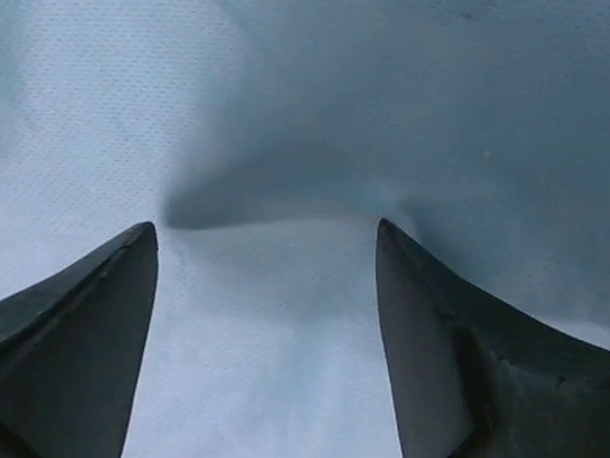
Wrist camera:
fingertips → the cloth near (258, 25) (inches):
2.0
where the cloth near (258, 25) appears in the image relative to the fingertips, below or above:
above
